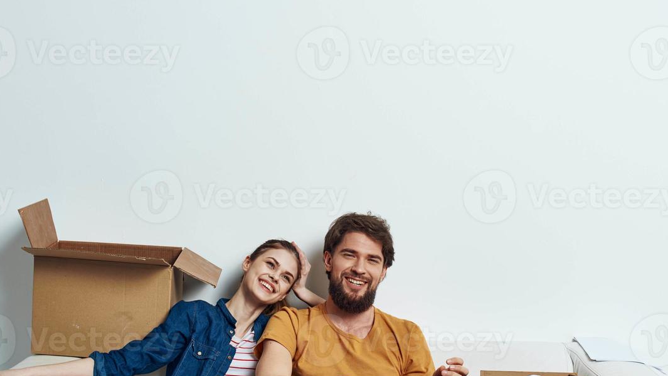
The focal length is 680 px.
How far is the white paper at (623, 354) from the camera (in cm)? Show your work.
Edge pixels: (572, 340), (663, 372)
Physical span ≈ 30.7 cm
Span in the image = √((663 - 572)² + (372 - 340)²) = 96 px
Depth = focal length × physical span / span in the image = 680 × 30.7 / 96 = 217.5 cm
